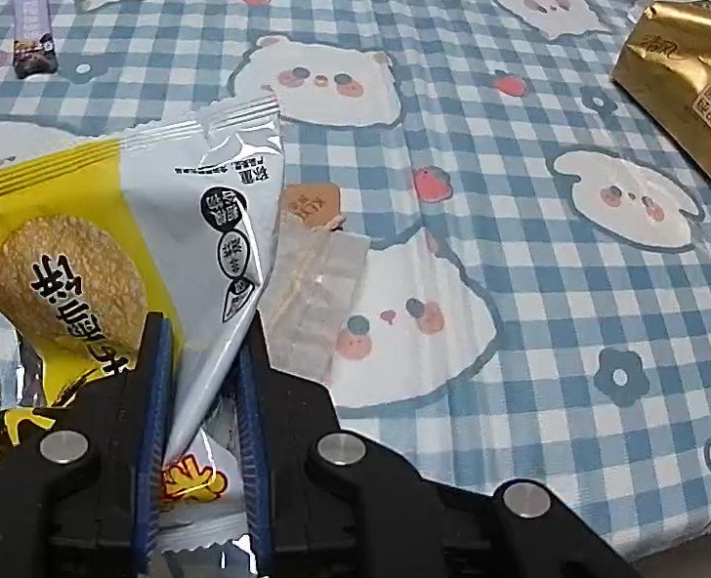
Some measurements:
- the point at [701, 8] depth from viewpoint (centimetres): 33.3
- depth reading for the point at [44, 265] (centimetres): 11.8
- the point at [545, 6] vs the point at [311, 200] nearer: point at [311, 200]
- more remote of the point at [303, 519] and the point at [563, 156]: point at [563, 156]
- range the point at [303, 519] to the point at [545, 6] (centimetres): 47.4
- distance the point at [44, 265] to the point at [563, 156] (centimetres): 30.2
